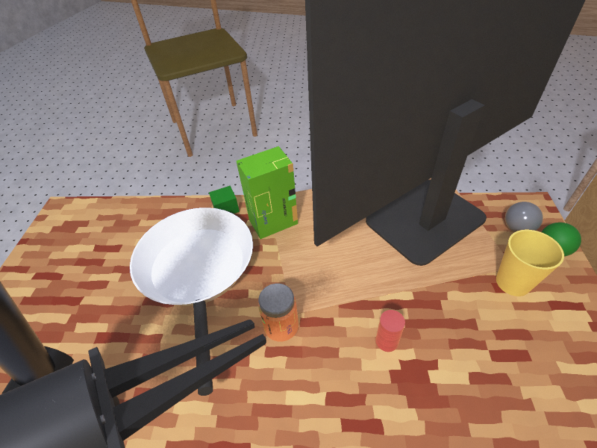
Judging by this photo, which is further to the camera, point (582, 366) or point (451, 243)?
point (451, 243)

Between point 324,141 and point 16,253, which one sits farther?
point 16,253

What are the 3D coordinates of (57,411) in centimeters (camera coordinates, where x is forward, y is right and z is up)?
(19.1, -12.3, -9.6)

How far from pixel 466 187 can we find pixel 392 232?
1.158 metres

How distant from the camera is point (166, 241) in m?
0.807

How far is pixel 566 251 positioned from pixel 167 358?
29.13 inches

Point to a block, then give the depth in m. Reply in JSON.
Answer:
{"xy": [224, 199], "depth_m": 0.834}

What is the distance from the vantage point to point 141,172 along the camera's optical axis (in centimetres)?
196.8

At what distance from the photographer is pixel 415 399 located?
0.574m

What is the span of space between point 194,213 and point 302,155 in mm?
1246

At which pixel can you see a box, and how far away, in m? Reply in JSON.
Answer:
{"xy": [269, 191], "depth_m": 0.725}

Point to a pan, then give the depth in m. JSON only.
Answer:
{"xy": [192, 263], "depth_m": 0.770}

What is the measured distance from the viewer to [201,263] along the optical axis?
2.516 feet

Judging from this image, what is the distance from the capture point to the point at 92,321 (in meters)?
0.695

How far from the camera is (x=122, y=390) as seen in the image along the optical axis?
0.769ft

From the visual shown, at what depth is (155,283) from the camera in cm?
74.1

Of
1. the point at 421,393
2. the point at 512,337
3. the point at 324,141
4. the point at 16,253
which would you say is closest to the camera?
the point at 324,141

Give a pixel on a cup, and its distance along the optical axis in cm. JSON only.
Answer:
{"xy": [533, 253], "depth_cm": 67.4}

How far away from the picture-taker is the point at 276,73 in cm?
264.1

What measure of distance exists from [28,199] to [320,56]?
202.3cm

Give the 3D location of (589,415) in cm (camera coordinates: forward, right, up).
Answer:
(54.6, 42.4, -28.0)
